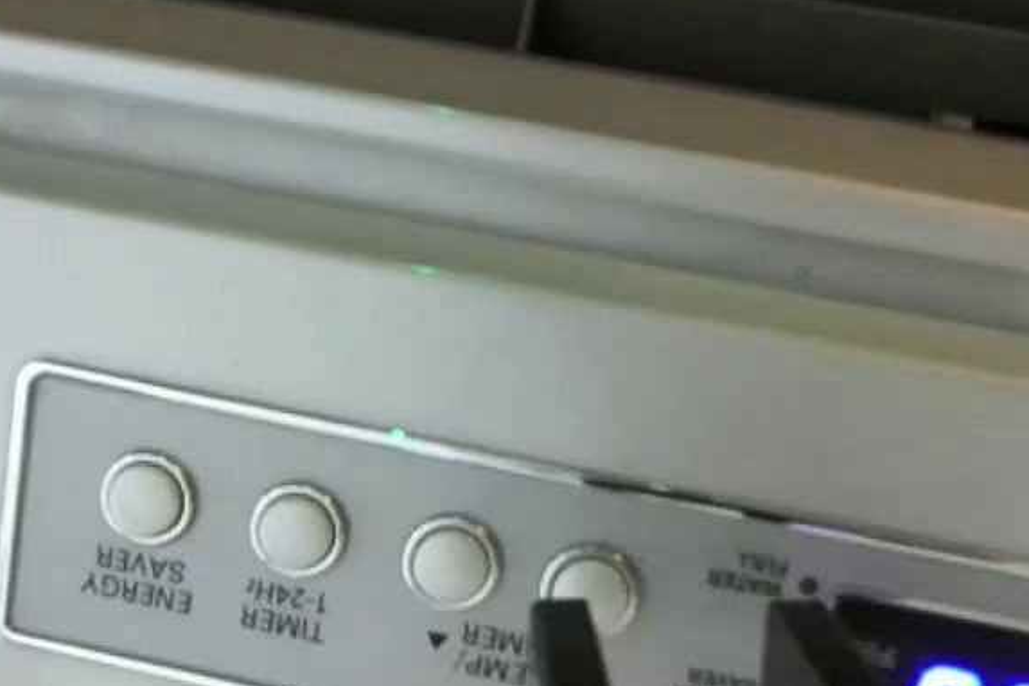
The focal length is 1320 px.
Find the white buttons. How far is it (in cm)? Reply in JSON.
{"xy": [451, 562], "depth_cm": 21.1}
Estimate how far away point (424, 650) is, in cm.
21.6
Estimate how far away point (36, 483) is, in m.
0.220
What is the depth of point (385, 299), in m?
0.205
